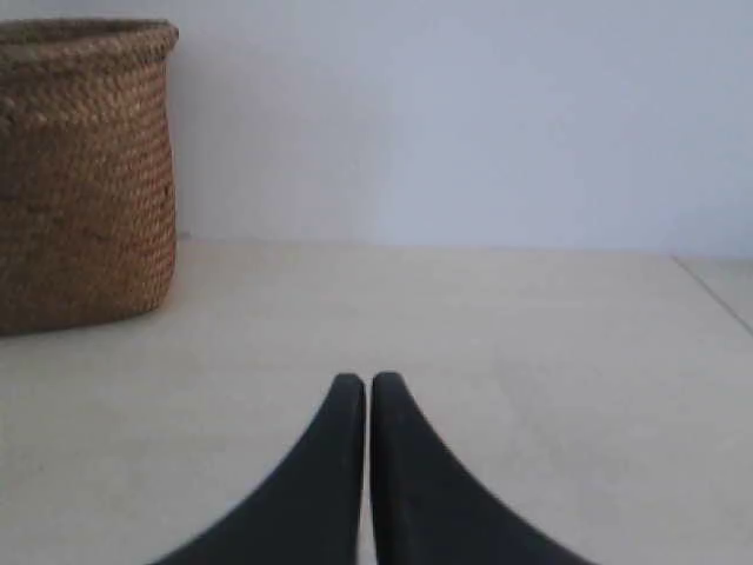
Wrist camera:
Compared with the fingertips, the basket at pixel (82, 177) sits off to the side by 222 mm to the left.
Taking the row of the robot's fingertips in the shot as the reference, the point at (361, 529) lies below it.
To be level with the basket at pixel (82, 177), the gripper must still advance 349 mm.
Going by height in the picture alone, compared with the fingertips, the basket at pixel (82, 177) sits higher.
